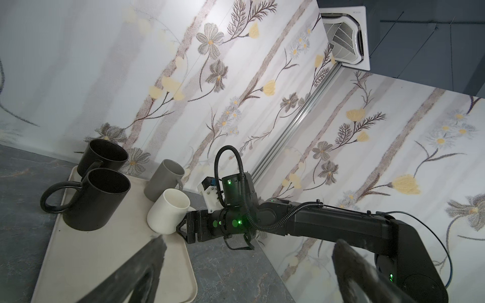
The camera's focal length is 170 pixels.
<question>Tool frame: the beige tray located at x=85, y=256's up/down offset from the tool axis? Report lengths in m. No need to be exact.</question>
<answer>0.22m down.</answer>
<question>Determine if the beige tray located at x=85, y=256 is positioned left of the end effector. (Y/N)</question>
<answer>Y.</answer>
<question>Relative to where the hand is now, is the black mug located at x=86, y=215 left or right?</question>
<answer>Left.</answer>
<question>Left or right: where is the white mug located at x=170, y=207 relative to the jaws?</question>
<answer>Left.</answer>
